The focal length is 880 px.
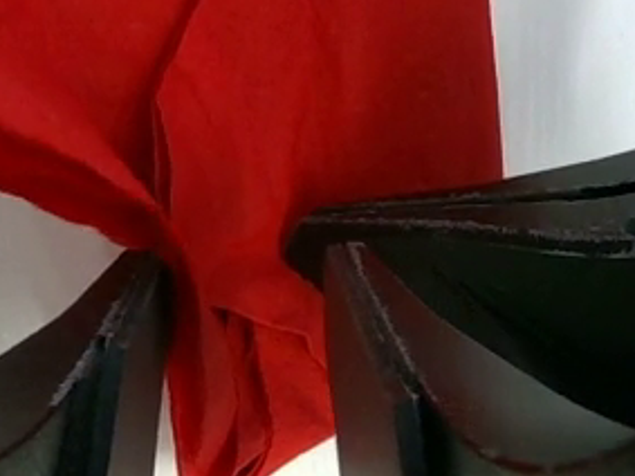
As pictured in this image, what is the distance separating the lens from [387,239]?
17.6 centimetres

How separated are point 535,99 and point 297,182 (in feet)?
0.254

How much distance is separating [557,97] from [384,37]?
6.6 cm

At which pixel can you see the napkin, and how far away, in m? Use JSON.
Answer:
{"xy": [308, 5], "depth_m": 0.182}

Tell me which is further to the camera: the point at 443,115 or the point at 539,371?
the point at 443,115

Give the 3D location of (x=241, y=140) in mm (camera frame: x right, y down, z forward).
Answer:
(-16, -20, 179)

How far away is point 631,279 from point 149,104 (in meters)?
0.093

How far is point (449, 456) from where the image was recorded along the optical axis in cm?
7.2

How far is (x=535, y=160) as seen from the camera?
0.234m

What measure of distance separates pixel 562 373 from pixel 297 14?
0.287 ft

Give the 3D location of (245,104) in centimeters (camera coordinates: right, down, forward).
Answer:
(-1.5, -2.7, 17.9)

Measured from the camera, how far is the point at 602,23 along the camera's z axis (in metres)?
0.239

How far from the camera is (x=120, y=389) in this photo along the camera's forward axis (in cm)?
10.4

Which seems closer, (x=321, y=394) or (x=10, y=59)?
(x=10, y=59)

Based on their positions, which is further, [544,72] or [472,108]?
[544,72]

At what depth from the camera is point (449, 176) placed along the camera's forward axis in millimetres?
202

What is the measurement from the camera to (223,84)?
0.176 metres

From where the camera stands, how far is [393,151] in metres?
0.196
